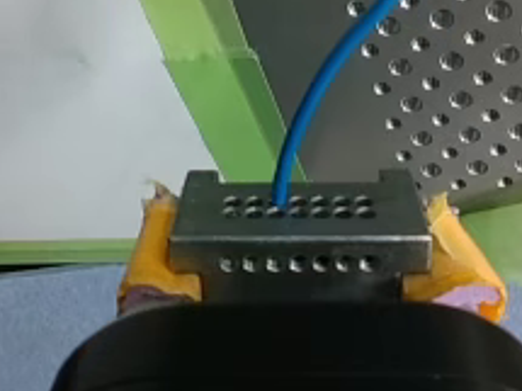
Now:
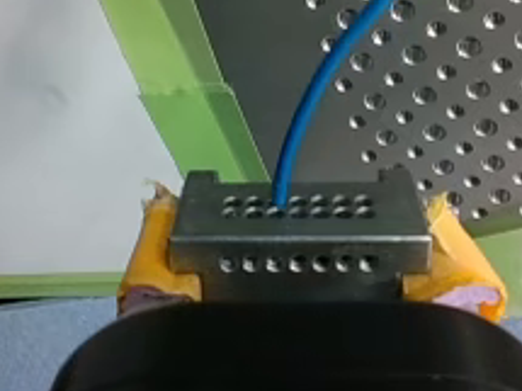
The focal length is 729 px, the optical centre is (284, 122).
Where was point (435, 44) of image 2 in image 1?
[464, 8]
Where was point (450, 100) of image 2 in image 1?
[477, 66]
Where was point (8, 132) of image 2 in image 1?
[32, 97]
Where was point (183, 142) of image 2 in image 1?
[206, 108]
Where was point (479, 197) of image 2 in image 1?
[504, 166]
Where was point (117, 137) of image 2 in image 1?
[141, 103]
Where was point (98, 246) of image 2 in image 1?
[121, 213]
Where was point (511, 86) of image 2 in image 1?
out of view
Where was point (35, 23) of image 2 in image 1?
out of view
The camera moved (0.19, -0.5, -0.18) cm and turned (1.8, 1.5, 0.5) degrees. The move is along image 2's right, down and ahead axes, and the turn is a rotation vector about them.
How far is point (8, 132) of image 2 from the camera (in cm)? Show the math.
Match in image 1: (32, 97)
Lens distortion: small
Without the rotation = (32, 97) rotated by (-1.8, -1.5, -0.5) degrees = (10, 122)
Disparity in y = 122 − 132 = -10 px
Pixels from centre = 122 − 122 = 0 px
Depth = (focal length × move down − pixels from centre × move ahead) / disparity = (729 × (-0.5) − 0 × (-0.18)) / (-10) = (-364.5 − 0) / (-10) = -364.5 / (-10) = 36.5 cm
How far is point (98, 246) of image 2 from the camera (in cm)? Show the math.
Match in image 1: (121, 213)
Lens distortion: small
Without the rotation = (121, 213) rotated by (-1.8, -1.5, -0.5) degrees = (101, 239)
Disparity in y = 239 − 246 = -7 px, too small to triangulate
Estimated depth ≈ 41.4 cm
